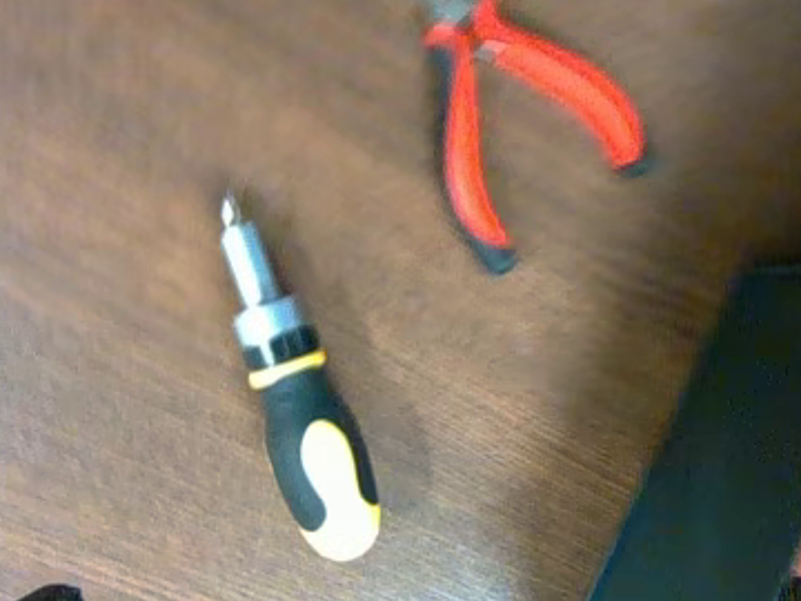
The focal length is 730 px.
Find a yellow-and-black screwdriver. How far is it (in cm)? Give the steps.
Location: (312, 432)
Opposite edges: (230, 191), (352, 557)
Apparent span = sqrt((352 - 230)^2 + (557 - 191)^2) = 386 px
Physical span ≈ 12.5 cm
Distance = focal length * physical span / apparent span = 730 * 12.5 / 386 = 23.6 cm
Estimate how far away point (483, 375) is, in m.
0.263
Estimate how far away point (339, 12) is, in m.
0.235
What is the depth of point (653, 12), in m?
0.262
